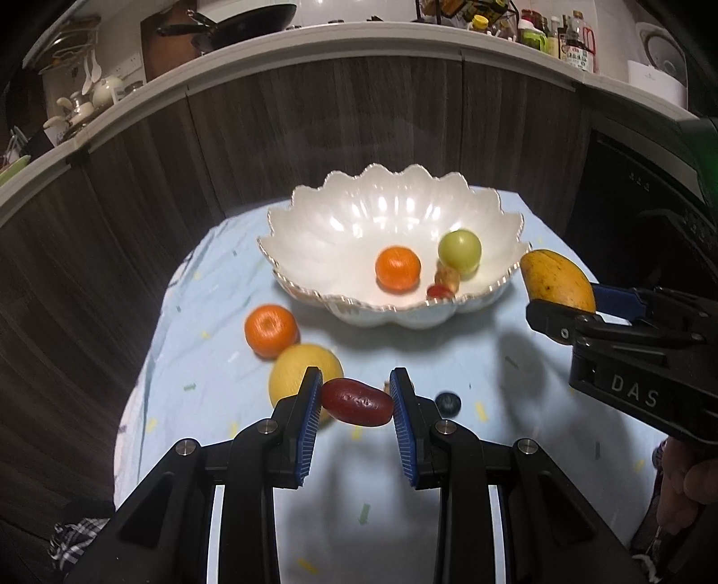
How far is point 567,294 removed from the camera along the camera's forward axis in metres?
0.12

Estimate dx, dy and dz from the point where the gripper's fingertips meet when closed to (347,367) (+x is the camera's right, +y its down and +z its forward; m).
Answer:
(-0.007, 0.018, 0.100)

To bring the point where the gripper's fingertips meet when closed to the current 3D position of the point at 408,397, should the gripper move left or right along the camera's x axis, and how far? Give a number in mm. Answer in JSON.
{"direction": "right", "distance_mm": 19}

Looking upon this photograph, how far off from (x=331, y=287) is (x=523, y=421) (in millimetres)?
224

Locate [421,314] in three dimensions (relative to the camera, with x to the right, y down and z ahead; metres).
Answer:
(0.046, 0.006, 0.191)

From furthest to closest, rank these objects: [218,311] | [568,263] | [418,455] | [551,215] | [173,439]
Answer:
[551,215] > [218,311] > [173,439] > [568,263] > [418,455]

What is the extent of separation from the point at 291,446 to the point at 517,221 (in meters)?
0.30

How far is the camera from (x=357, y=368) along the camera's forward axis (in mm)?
230

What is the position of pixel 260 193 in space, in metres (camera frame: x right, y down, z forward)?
(-0.223, -0.264, 0.585)

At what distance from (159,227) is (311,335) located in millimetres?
639

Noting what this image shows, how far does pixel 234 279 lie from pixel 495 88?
2.185 feet

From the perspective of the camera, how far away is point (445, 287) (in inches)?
9.95

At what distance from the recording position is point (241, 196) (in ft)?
1.91

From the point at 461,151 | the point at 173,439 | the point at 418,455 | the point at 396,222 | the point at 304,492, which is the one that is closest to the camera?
the point at 418,455

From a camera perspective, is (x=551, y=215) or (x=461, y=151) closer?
(x=461, y=151)

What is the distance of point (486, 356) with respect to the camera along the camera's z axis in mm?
223

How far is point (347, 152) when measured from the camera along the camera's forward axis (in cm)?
53.9

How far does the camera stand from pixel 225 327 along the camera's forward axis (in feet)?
0.87

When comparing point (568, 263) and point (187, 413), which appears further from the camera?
point (187, 413)

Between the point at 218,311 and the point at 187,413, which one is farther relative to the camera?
the point at 218,311

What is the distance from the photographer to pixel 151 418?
19.2 cm

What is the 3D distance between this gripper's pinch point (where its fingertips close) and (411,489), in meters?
0.10

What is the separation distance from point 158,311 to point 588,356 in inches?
41.68

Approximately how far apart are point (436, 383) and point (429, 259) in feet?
0.51

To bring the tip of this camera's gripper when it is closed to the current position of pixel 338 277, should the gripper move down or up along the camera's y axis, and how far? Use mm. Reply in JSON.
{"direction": "up", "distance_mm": 66}

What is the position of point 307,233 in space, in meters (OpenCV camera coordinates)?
(-0.061, -0.090, 0.333)

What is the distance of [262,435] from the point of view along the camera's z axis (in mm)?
71
